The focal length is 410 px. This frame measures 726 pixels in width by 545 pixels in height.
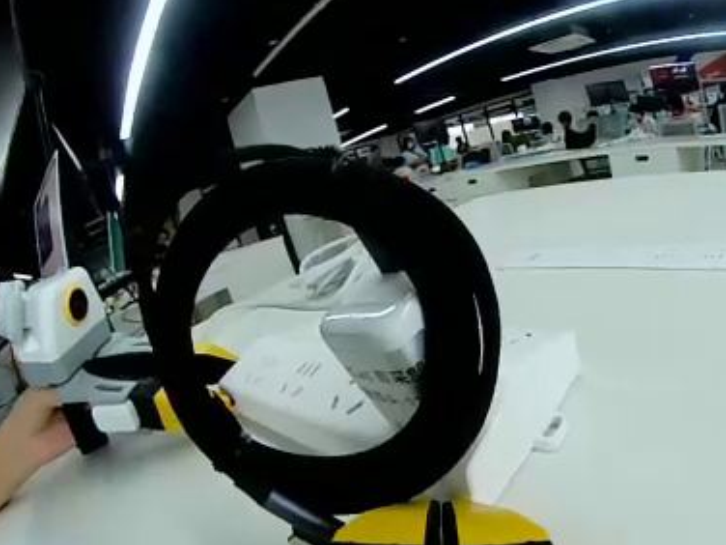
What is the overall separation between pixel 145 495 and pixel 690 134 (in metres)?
4.21

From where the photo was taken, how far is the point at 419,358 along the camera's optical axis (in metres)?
0.10

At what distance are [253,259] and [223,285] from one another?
219 millimetres

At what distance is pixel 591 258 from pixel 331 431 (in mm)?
274

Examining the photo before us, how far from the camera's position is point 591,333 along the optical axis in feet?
0.65

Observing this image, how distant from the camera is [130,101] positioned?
348.8 cm

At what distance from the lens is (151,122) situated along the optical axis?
14.767 feet

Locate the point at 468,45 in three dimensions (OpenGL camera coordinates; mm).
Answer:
(1239, 3094, -4752)

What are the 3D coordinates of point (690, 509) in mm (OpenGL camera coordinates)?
(94, -68, -75)

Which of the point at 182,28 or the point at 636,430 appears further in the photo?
the point at 182,28

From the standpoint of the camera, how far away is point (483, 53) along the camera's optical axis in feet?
16.27

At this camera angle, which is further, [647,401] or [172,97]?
[172,97]

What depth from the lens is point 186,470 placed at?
207 millimetres

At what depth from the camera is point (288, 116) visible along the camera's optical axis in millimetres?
5236

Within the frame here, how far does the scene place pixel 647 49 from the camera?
3945 mm

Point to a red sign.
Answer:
(721, 62)

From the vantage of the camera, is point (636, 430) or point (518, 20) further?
point (518, 20)

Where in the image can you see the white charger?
[371, 354]

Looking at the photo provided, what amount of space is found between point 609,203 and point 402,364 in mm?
543
